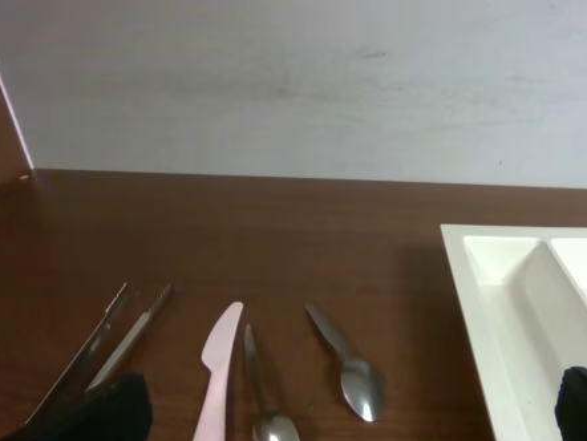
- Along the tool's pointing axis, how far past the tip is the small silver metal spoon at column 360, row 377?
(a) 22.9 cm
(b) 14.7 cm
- b
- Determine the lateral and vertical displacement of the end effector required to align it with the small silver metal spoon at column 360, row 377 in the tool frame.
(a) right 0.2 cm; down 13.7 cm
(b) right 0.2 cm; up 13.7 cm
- a
